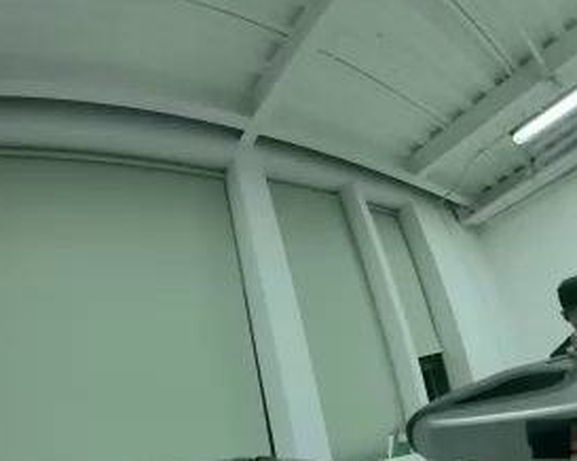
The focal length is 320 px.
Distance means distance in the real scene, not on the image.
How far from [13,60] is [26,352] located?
4.666 ft

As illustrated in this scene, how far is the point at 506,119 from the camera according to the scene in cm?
267.4

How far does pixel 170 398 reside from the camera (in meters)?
1.185

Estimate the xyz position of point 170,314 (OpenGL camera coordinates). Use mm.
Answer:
(-563, -382, -1408)

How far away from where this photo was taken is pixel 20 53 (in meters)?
1.249

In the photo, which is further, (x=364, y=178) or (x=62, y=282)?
(x=364, y=178)

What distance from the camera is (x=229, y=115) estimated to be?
1.883 m

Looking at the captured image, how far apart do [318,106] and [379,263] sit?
1.182 meters

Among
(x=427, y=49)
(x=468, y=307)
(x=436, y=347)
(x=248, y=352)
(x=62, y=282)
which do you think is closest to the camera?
(x=62, y=282)

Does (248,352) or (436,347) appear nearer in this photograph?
(248,352)

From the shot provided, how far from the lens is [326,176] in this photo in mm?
2495

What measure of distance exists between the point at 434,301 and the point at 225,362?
2033 millimetres

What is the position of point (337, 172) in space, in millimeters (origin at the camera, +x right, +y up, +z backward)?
(375, 455, -2529)

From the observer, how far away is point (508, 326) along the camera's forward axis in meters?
3.308

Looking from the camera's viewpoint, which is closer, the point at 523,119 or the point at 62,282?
the point at 62,282

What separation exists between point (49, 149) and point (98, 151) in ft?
0.869

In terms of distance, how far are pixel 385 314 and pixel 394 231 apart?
107.6 cm

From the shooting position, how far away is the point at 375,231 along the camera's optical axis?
95.32 inches

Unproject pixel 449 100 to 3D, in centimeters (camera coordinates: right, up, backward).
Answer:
(127.5, 108.1, -248.1)

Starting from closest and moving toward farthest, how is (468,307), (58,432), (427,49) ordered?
(58,432) → (427,49) → (468,307)

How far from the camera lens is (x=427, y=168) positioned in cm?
288.3

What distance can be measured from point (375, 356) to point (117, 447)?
5.271 ft

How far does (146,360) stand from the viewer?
1.223 metres
